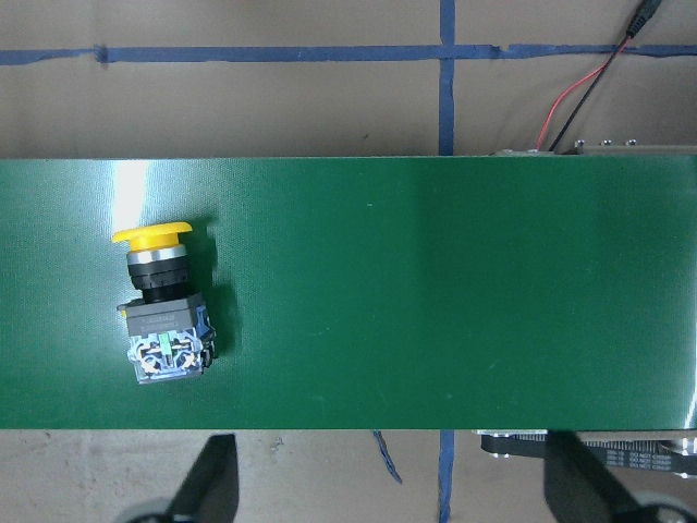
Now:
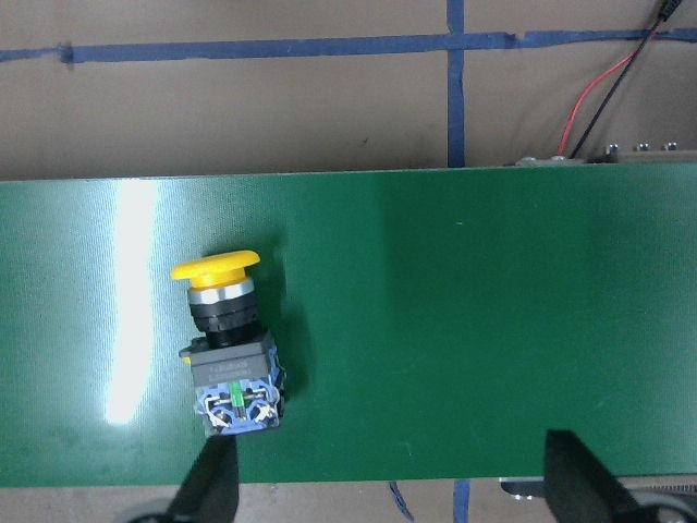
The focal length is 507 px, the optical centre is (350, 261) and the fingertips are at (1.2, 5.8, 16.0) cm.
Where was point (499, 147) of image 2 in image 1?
[485, 144]
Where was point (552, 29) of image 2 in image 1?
[533, 43]
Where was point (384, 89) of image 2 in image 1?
[383, 92]
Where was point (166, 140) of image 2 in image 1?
[185, 131]
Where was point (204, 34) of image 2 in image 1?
[222, 40]
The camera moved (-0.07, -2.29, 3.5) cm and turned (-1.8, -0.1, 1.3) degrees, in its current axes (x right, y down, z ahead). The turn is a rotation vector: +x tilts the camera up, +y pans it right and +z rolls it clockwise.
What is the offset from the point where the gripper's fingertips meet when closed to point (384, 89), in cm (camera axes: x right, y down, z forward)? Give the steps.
Same point in image 1: (383, 92)
Lens distortion: small
Without the rotation = (383, 92) rotated by (1.8, 0.1, -1.3) degrees = (380, 73)
Shift in y = 73 - 89 = -16 px
Pixels from centre = 73 - 261 = -188 px
Depth = (focal length · move down - pixels from centre · move ahead) / shift = (507 · (-2.29) - (-188) · 3.5) / (-16) = (-1161.03 - (-658)) / (-16) = -503.03 / (-16) = 31.4 cm
Right of the camera = (x - centre x) · depth / focal length = (384 - 350) · 31.4 / 507 = 2.1 cm
Down from the camera = (y - centre y) · depth / focal length = (89 - 261) · 31.4 / 507 = -10.7 cm
From the fingertips = (right, down, depth) - fingertips = (2.1, -10.7, 31.4) - (1.2, 5.8, 16.0) = (0.9, -16.5, 15.4) cm
Between the fingers? no
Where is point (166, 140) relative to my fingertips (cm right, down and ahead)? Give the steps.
Same point in image 1: (185, 131)
Lens distortion: small
Without the rotation = (185, 131) rotated by (1.8, 0.1, -1.3) degrees = (181, 118)
Shift in y = 118 - 140 = -22 px
Pixels from centre = 118 - 261 = -143 px
Depth = (focal length · move down - pixels from centre · move ahead) / shift = (507 · (-2.29) - (-143) · 3.5) / (-22) = (-1161.03 - (-500.5)) / (-22) = -660.53 / (-22) = 30.0 cm
Right of the camera = (x - centre x) · depth / focal length = (166 - 350) · 30.0 / 507 = -10.9 cm
Down from the camera = (y - centre y) · depth / focal length = (140 - 261) · 30.0 / 507 = -7.2 cm
From the fingertips = (right, down, depth) - fingertips = (-10.9, -7.2, 30.0) - (1.2, 5.8, 16.0) = (-12.1, -13.0, 14.0) cm
Between the fingers? no
